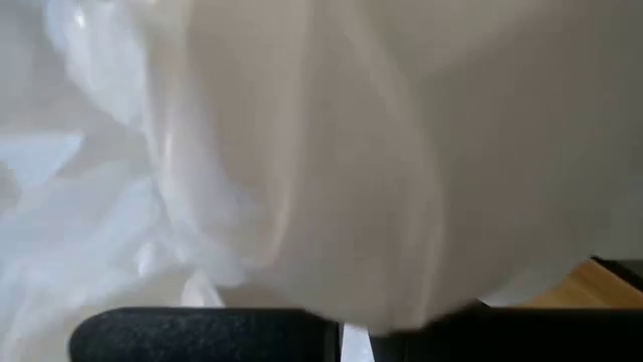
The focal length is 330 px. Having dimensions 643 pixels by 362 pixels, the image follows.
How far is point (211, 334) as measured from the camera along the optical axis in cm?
3.6

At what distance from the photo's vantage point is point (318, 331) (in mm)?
34

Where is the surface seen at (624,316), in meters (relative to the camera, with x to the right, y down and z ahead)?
(0.033, 0.014, 0.035)

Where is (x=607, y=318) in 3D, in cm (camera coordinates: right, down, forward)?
(3.1, 1.5, 3.5)

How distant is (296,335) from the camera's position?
1.39 inches

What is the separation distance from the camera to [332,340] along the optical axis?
0.035 m

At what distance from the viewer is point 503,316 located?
35 millimetres

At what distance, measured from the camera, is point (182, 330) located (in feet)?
0.113

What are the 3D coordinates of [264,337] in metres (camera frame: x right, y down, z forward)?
(-0.006, 0.017, 0.036)

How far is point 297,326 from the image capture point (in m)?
0.036

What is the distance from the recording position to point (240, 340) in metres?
0.036

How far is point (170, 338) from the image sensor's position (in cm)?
3.6
